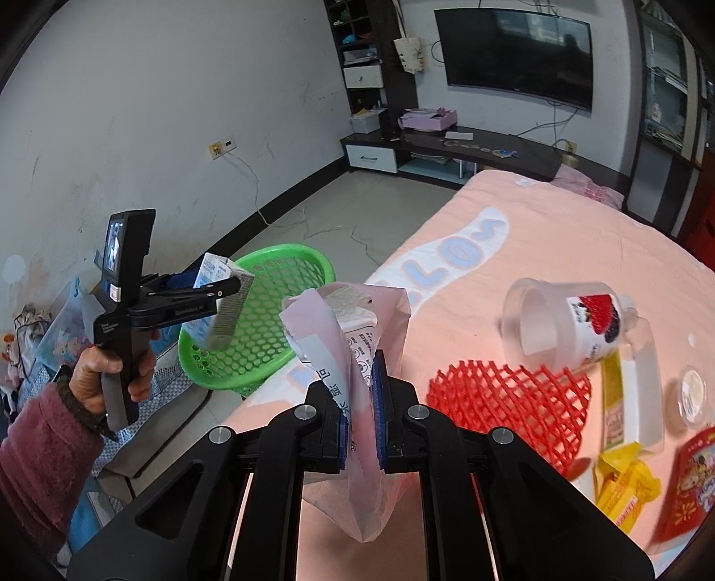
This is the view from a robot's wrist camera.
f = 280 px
What is the depth value of pixel (469,288), in cm? Round it. 28 centimeters
i need the depth for pixel (359,142)
In cm, please. Round it. 182 centimeters
Pixel (397,84) vs pixel (363,374), which is nearer the lens? pixel (363,374)
